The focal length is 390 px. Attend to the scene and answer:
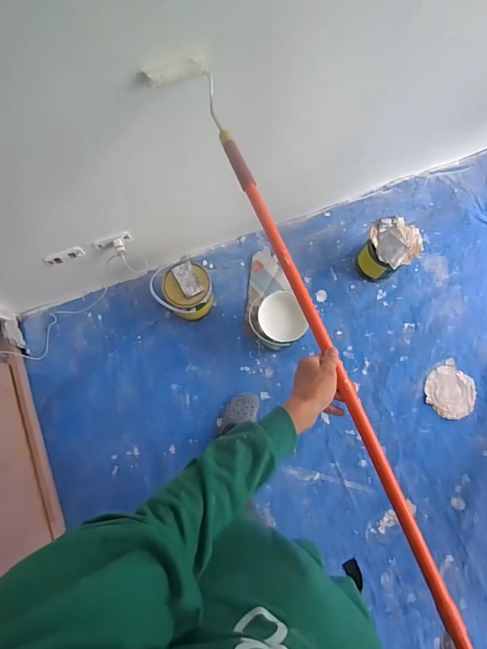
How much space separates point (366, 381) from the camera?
141.3 cm

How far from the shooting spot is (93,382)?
4.569 ft

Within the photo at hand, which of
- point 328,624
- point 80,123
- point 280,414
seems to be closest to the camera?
point 328,624

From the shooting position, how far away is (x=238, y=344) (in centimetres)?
143.6

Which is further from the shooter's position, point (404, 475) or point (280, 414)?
point (404, 475)

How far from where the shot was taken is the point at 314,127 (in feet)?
4.854

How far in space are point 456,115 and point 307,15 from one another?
69.8cm

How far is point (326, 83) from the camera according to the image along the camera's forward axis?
4.641ft

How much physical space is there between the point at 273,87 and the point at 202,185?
425 millimetres

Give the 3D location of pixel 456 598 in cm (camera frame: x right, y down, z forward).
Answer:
(69.3, 89.0, 126.2)

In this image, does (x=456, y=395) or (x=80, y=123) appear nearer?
(x=80, y=123)

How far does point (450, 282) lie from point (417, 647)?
1.237 m

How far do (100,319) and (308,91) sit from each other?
113.8cm

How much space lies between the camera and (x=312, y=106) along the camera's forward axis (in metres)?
1.450

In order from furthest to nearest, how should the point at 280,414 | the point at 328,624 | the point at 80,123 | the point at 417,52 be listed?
the point at 417,52, the point at 80,123, the point at 280,414, the point at 328,624

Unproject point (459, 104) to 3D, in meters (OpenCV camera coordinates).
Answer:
(0.834, -0.849, 1.497)

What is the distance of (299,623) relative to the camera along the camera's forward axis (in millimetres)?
354

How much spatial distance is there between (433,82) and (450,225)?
53.2 centimetres

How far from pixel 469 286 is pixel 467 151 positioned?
57.1cm

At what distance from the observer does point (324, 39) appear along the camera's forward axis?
134.1cm

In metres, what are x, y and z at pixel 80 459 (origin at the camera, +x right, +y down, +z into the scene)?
(-0.544, 0.452, 1.299)

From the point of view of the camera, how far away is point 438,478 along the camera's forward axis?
1330 mm

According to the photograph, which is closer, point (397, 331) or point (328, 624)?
point (328, 624)
